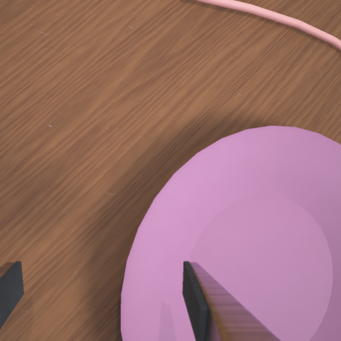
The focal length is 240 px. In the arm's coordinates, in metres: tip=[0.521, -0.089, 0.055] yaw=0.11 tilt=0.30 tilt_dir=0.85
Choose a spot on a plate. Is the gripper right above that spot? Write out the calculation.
Plate: at (272, 241)
Spot straight below the gripper: (96, 247)
Gap right in the image ≈ 0.122 m
Gap up in the image ≈ -0.002 m
Image right, in the arm's axes = (cos(yaw), sin(yaw)) = (cos(0.11), sin(0.11)) = (0.994, 0.110)
Image up, in the arm's axes = (-sin(yaw), cos(yaw)) = (-0.110, 0.994)
Move = gap right · image right + gap up · image up = 0.122 · (0.994, 0.110) + (-0.002) · (-0.110, 0.994) = (0.121, 0.011) m
New position = tip + move = (0.521, -0.089) + (0.121, 0.011) = (0.642, -0.078) m
Length of the move = √(0.121² + 0.011²) = 0.121 m
Lined up (within 0.02 m)? 0.121 ≥ 0.02, so no
